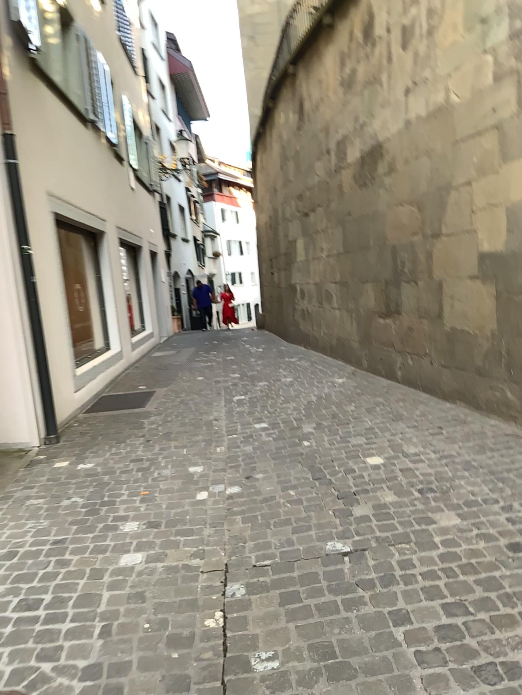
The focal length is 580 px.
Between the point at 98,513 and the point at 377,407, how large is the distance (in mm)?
2298

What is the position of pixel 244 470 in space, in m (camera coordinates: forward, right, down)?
(3.64, -0.09, 0.82)

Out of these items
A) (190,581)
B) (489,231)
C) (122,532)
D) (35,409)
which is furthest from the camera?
(35,409)

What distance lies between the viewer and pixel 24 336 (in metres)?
4.62

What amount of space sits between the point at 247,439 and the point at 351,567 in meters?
1.96

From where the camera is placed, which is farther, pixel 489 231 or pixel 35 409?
pixel 35 409

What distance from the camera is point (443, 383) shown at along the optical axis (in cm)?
461

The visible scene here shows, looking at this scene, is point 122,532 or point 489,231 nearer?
point 122,532

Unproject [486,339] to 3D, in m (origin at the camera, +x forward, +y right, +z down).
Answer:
(4.04, 1.58, 0.00)

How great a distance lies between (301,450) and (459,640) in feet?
6.61

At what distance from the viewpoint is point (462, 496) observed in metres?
2.82

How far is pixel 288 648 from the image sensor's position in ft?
6.32

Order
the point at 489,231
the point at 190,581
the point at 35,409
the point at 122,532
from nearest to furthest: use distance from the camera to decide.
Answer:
the point at 190,581
the point at 122,532
the point at 489,231
the point at 35,409

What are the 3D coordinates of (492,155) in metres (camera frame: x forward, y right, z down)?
(3.82, 1.53, -1.22)

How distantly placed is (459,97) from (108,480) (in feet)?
11.6

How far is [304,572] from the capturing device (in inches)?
92.7

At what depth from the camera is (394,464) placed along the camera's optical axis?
334cm

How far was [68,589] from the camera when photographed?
2412 mm

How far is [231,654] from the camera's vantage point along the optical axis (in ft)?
6.36

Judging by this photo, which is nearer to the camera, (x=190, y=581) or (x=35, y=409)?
(x=190, y=581)

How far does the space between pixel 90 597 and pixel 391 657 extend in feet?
4.00

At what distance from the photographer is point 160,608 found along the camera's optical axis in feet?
7.34

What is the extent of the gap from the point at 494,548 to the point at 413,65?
3926mm
